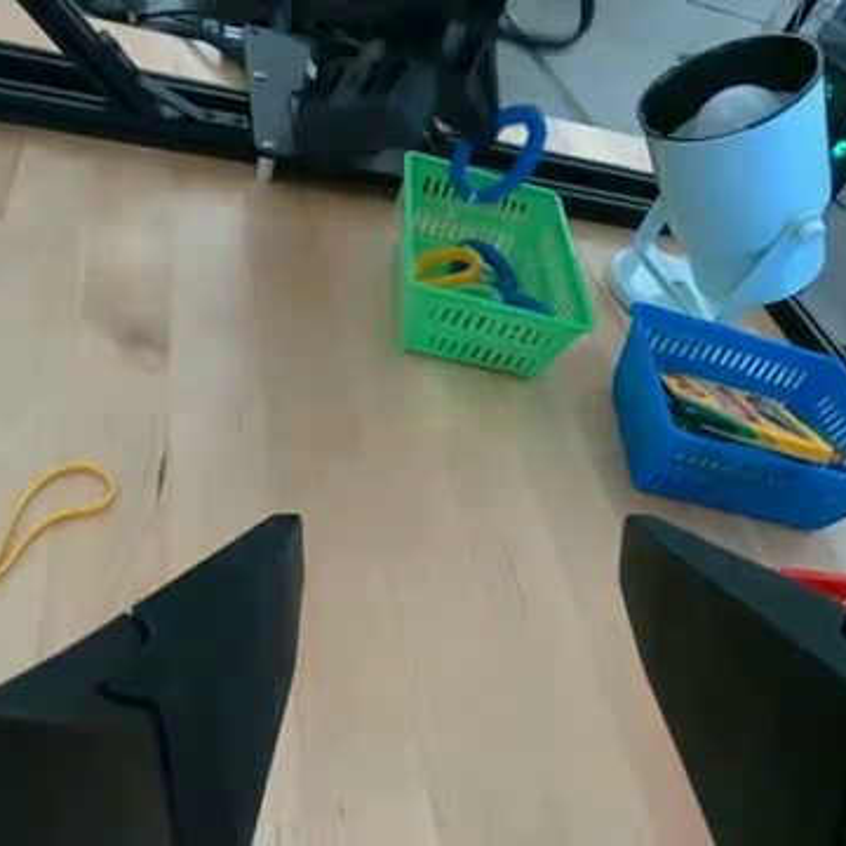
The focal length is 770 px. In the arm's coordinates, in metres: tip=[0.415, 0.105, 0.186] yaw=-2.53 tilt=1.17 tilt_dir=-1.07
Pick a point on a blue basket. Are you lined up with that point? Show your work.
Blue basket: pixel (694, 468)
Spot straight below the gripper: below the image
Error right in the image ≈ 0.200 m
Error up in the image ≈ 0.212 m
Image right, in the arm's axes = (cos(yaw), sin(yaw)) = (cos(-2.53), sin(-2.53)) = (-0.819, -0.574)
Image up, in the arm's axes = (-sin(yaw), cos(yaw)) = (0.574, -0.819)
Move = error right × image right + error up × image up = 0.200 × (-0.819, -0.574) + 0.212 × (0.574, -0.819) = (-0.042, -0.288) m
Target = tip + move = (0.415, 0.105) + (-0.042, -0.288) = (0.373, -0.183) m
Length of the move = √((-0.042)² + (-0.288)²) = 0.291 m
Lined up (within 0.02 m)? 0.291 ≥ 0.02, so no
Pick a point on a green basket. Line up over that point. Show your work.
Green basket: pixel (459, 327)
Spot straight below the gripper: below the image
Error right in the image ≈ 0.067 m
Error up in the image ≈ 0.284 m
Image right, in the arm's axes = (cos(yaw), sin(yaw)) = (cos(-2.53), sin(-2.53)) = (-0.819, -0.574)
Image up, in the arm's axes = (-sin(yaw), cos(yaw)) = (0.574, -0.819)
Move = error right × image right + error up × image up = 0.067 × (-0.819, -0.574) + 0.284 × (0.574, -0.819) = (0.108, -0.271) m
Target = tip + move = (0.415, 0.105) + (0.108, -0.271) = (0.523, -0.166) m
Length of the move = √(0.108² + (-0.271)²) = 0.292 m
Lined up to begin with (within 0.02 m)? 0.292 ≥ 0.02, so no
